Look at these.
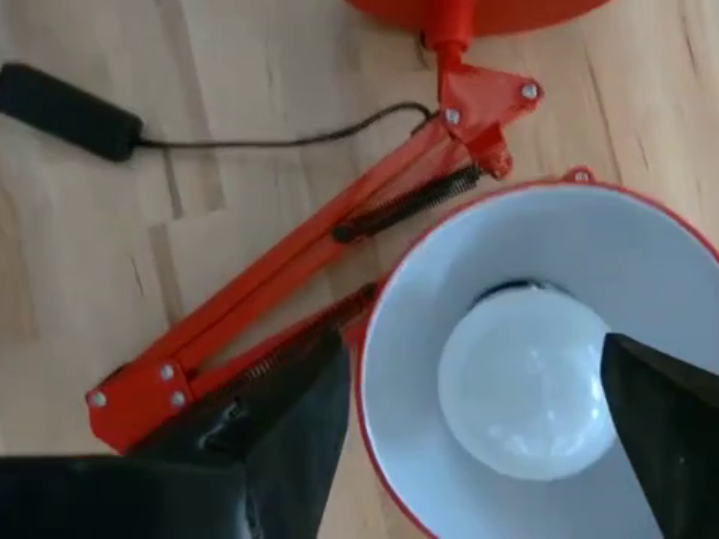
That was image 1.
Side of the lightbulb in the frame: right.
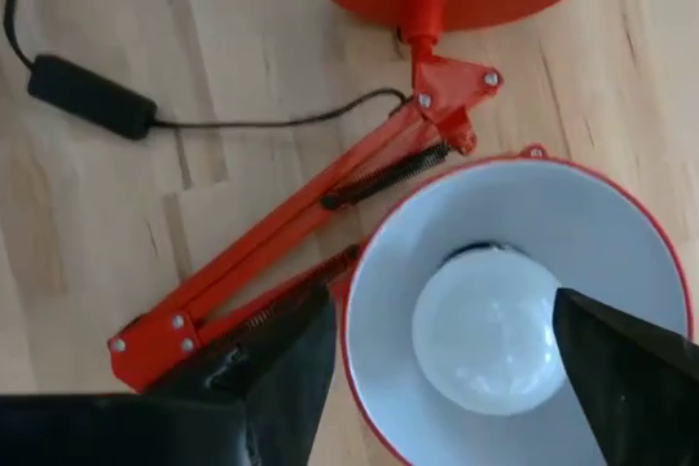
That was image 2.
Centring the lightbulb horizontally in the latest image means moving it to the left.
